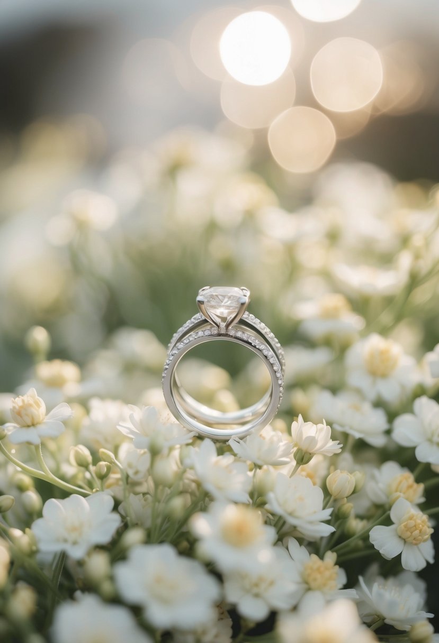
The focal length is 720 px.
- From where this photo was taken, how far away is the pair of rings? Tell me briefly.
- 5.0 inches.
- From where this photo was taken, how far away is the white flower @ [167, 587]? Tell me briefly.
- 3.7 inches.
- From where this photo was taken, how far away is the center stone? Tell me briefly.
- 4.9 inches.
